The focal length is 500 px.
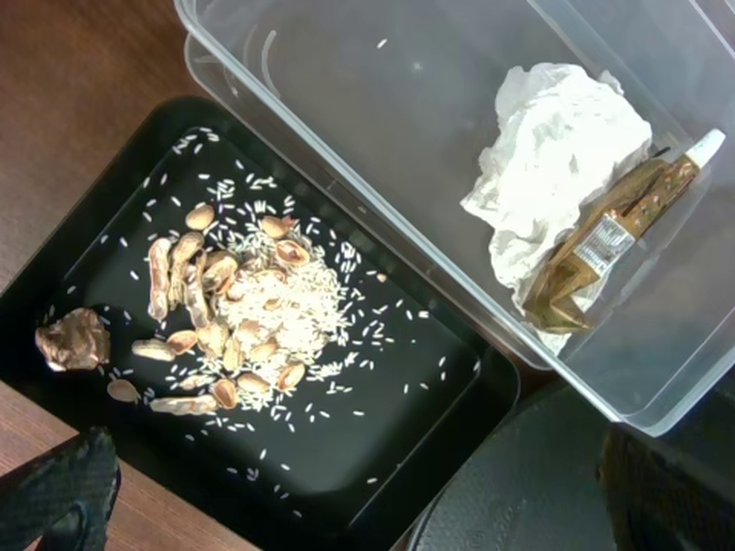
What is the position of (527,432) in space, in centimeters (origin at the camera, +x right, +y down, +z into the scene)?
(11.6, 11.4, 36.2)

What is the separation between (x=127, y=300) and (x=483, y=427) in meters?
0.245

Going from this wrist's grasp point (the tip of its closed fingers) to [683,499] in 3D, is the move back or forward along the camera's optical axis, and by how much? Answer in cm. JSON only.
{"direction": "back", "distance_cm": 2.3}

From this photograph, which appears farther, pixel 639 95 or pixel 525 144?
pixel 639 95

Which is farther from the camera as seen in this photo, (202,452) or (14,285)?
(202,452)

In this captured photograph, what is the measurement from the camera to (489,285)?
1.112 ft

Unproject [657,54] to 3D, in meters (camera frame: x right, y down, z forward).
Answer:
(0.173, -0.132, 0.296)

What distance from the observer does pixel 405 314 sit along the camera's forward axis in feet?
1.098

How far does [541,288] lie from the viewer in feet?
1.014

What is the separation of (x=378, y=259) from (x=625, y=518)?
24.8 cm

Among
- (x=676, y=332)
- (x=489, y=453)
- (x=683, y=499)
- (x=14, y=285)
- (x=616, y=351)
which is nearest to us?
(x=683, y=499)

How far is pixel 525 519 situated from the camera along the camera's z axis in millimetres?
372

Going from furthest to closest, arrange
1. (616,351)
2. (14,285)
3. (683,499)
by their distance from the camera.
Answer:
1. (616,351)
2. (14,285)
3. (683,499)

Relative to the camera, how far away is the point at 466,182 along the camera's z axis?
0.330 metres

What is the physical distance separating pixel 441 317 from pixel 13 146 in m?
0.281

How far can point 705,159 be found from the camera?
11.65 inches

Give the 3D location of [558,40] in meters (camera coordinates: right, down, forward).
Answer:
(0.126, -0.155, 0.328)

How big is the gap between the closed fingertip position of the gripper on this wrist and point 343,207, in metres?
0.235

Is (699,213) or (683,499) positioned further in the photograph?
(699,213)

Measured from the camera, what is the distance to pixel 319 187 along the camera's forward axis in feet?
1.022

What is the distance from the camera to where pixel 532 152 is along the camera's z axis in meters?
0.288

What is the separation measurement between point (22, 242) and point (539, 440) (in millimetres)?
367

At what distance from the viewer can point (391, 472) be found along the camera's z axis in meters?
0.350

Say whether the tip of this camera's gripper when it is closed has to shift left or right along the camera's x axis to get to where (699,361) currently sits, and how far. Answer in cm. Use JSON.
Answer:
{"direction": "right", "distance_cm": 18.0}

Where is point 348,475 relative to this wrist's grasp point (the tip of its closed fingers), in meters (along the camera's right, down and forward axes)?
(-0.011, 0.105, 0.249)

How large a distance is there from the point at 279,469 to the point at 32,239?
8.33 inches

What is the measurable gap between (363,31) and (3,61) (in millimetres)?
208
